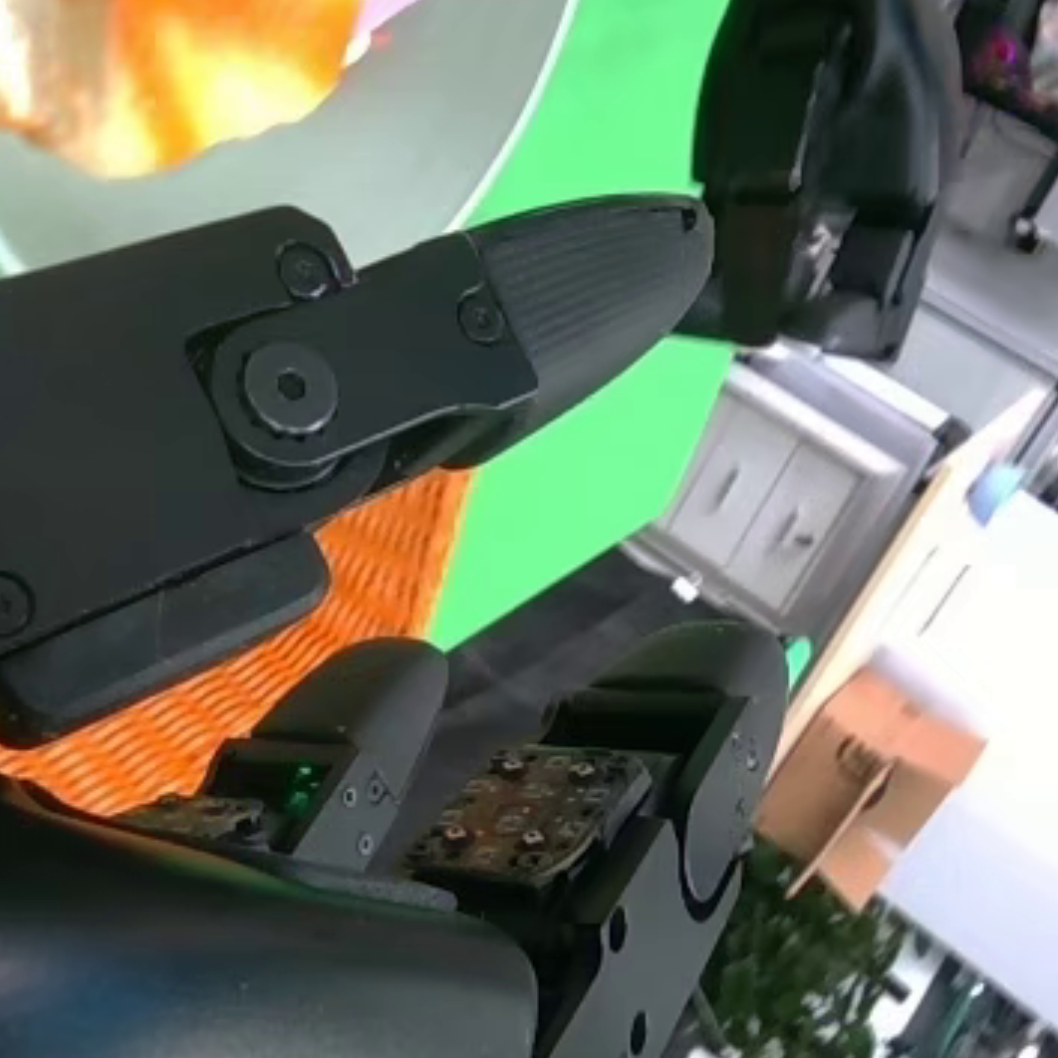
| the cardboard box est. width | 43 centimetres |
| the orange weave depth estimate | 49 centimetres |
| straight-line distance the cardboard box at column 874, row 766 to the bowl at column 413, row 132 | 215 centimetres |
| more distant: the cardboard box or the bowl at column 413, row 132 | the cardboard box |
